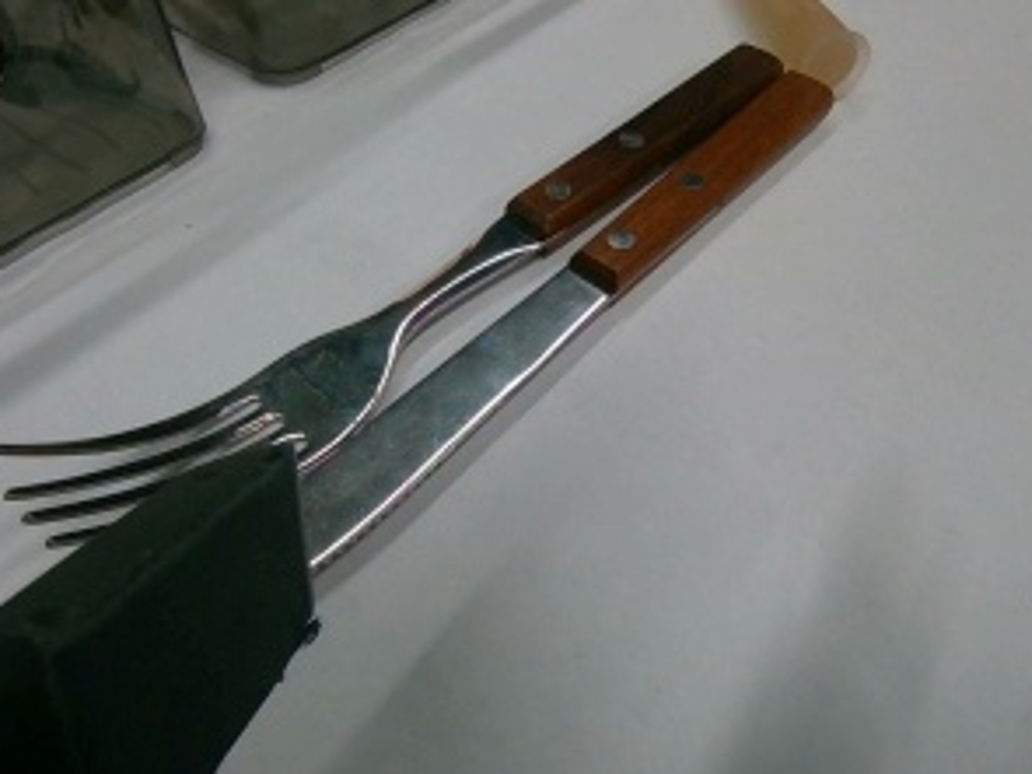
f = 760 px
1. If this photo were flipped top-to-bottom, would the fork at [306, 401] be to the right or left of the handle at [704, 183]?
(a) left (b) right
(a) left
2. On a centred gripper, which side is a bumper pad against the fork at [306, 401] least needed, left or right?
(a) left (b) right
(b) right
